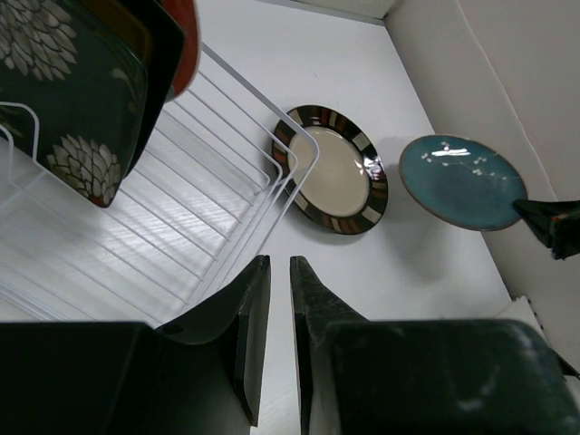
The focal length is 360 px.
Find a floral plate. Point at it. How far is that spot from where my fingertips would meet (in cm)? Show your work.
Where the fingertips would meet: at (278, 261), depth: about 14.9 cm
Floral plate: at (462, 181), depth: about 59.7 cm
Forward = object depth - fingertip depth = 59.7 - 14.9 = 44.8 cm
Right of the fingertips: about 29.4 cm
Down from the fingertips: about -8.6 cm
Straight-line distance = sqrt(forward^2 + right^2 + down^2) = sqrt(44.8^2 + 29.4^2 + (-8.6)^2) = 54.3 cm
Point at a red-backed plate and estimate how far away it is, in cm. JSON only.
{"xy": [182, 13], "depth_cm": 29.0}
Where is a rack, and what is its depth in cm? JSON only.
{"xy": [196, 208], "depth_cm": 43.4}
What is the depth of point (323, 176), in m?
0.558
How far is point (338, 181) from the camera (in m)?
0.572
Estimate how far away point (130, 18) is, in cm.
24.9
